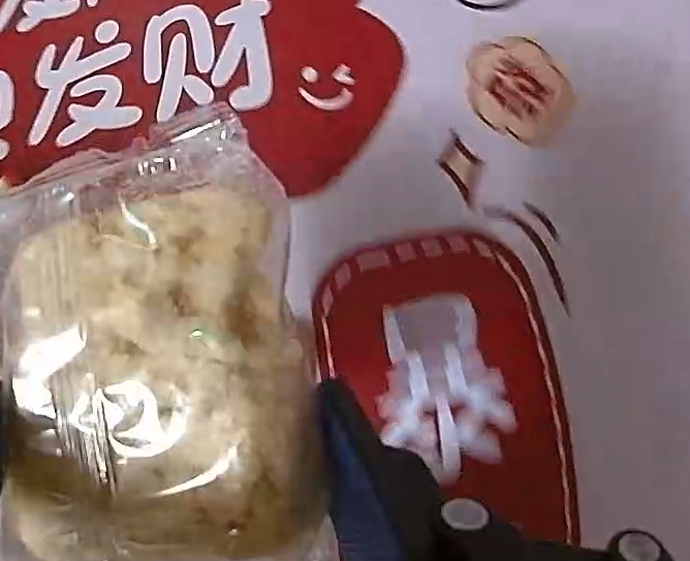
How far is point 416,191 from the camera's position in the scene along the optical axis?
0.886ft

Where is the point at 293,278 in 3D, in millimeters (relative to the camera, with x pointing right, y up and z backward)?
(-21, 1, -264)

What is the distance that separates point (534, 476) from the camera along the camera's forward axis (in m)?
0.233

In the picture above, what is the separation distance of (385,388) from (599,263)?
10.4 cm

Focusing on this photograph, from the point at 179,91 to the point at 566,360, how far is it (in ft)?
0.720

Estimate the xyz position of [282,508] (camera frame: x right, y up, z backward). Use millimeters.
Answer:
(-9, -40, -107)

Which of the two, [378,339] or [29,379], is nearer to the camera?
[29,379]

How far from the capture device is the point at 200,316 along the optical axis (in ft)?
0.354

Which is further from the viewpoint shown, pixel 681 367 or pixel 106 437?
pixel 681 367

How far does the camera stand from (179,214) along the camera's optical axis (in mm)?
113

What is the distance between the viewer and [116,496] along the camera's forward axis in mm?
103

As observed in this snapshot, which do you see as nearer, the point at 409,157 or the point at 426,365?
the point at 426,365

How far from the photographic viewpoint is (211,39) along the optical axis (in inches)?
11.97

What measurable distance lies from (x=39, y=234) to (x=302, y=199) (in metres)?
0.170

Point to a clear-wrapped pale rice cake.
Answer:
(147, 330)

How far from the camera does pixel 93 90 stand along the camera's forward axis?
0.303m

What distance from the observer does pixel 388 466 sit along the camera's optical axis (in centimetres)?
9.6

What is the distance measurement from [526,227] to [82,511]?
8.32 inches
